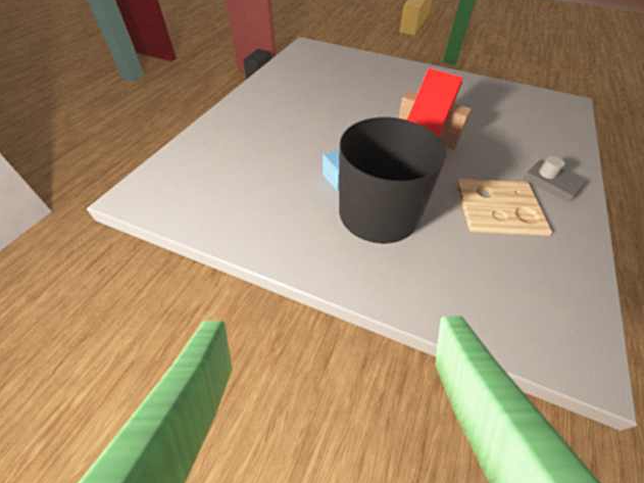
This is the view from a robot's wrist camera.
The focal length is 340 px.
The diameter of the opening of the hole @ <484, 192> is 0.029 m.
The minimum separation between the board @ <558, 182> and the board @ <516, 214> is 0.013 m.
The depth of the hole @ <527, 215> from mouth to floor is 0.007 m.
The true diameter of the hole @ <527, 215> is 0.036 m.
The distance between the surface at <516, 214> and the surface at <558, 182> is 0.109 m.
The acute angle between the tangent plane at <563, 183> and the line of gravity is 89 degrees.
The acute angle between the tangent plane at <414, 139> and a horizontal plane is 89 degrees.
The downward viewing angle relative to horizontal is 52 degrees.
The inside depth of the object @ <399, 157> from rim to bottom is 0.119 m.
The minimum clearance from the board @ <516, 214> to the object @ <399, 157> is 0.072 m.
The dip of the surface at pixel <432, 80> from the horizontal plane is 44 degrees.
